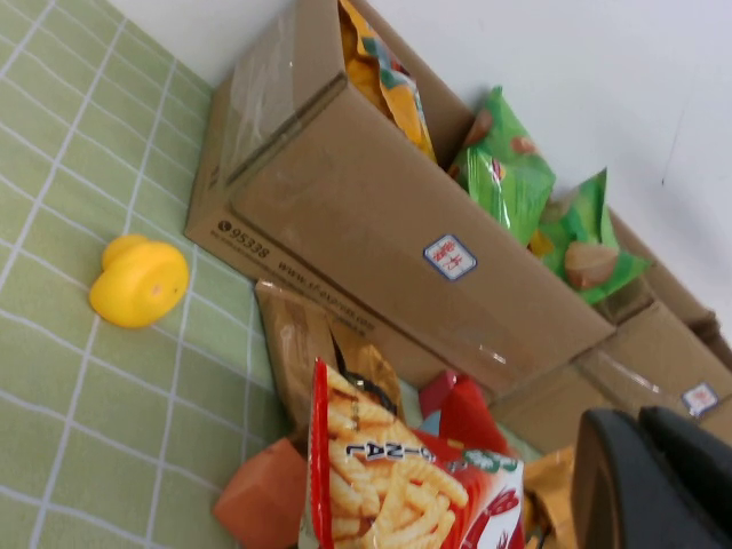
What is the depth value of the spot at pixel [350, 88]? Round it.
15 inches
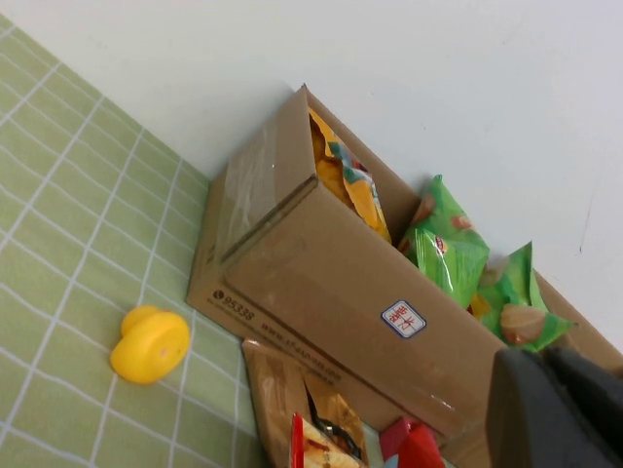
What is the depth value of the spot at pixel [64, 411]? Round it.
12 inches
